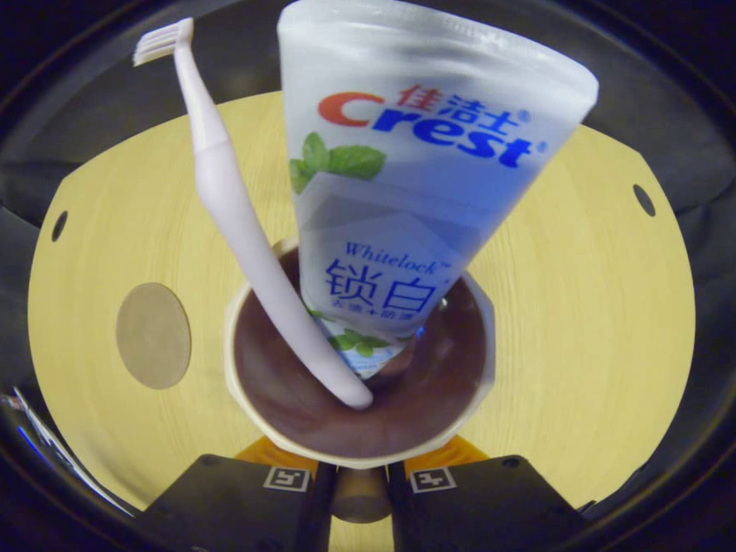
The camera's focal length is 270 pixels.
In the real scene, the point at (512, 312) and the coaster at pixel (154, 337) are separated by 27 cm, point to point.
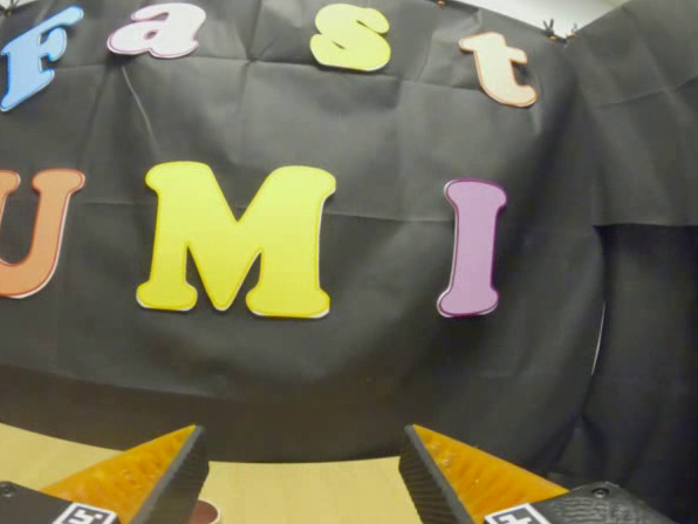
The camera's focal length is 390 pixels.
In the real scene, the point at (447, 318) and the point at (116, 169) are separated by 70 cm, point to point.
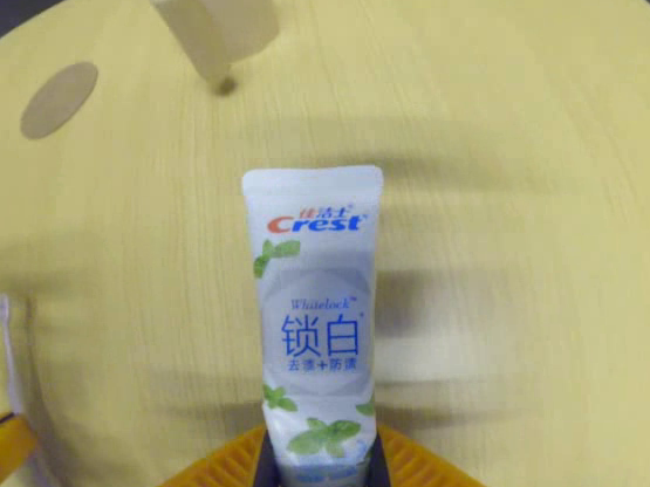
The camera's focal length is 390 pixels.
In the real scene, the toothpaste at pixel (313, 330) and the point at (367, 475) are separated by 6 cm, point to point.
